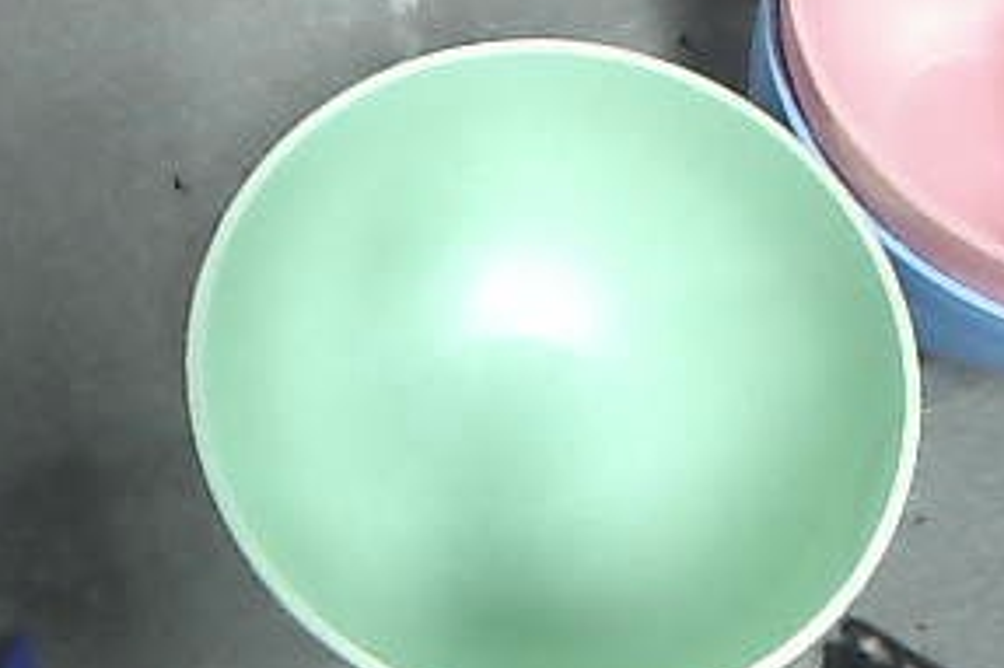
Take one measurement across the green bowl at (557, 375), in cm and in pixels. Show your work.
Actual size ~ 14.8 cm
Opposite edges: (187, 386), (918, 386)
Apparent size = 918 - 187 = 731 px
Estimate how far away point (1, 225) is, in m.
0.40
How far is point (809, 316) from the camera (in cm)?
35.0
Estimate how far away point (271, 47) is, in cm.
42.9
